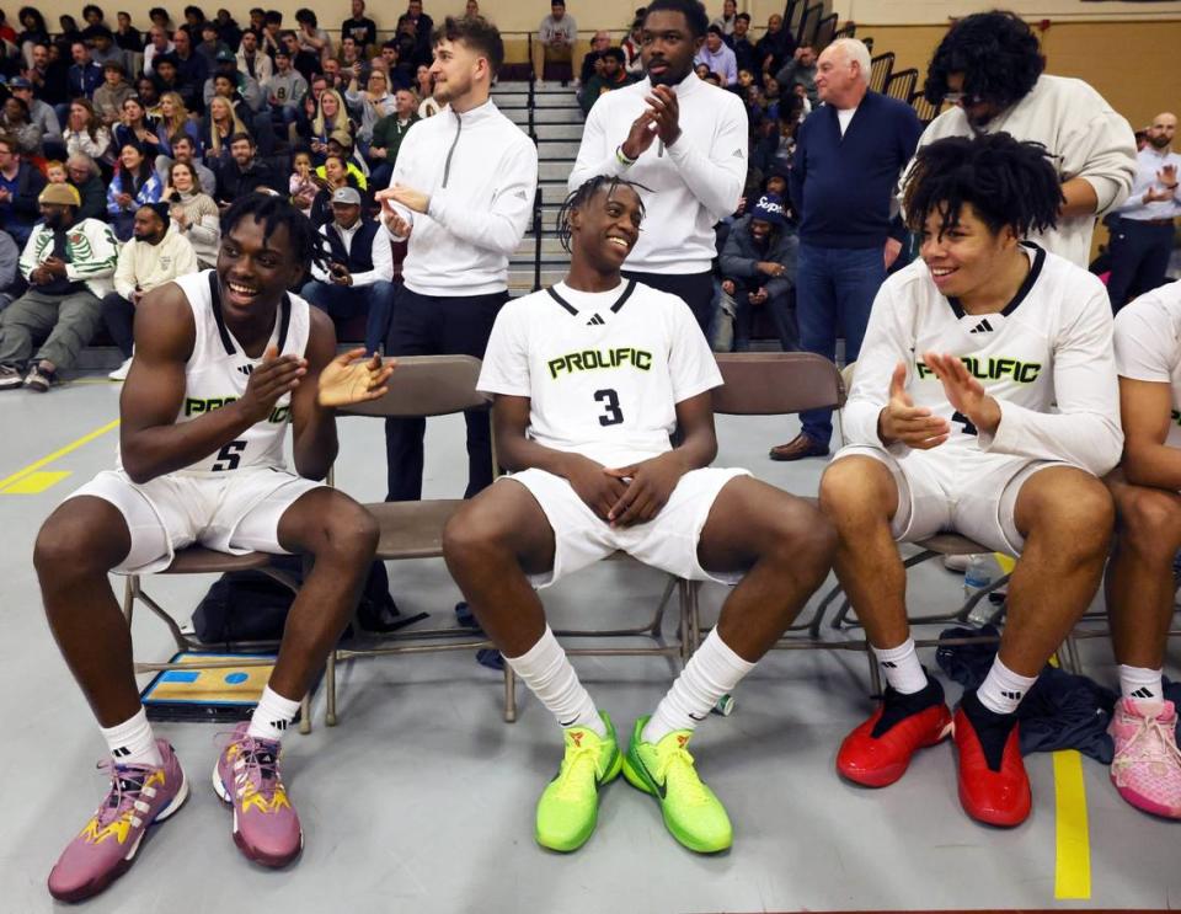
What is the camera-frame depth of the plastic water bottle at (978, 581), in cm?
311.7
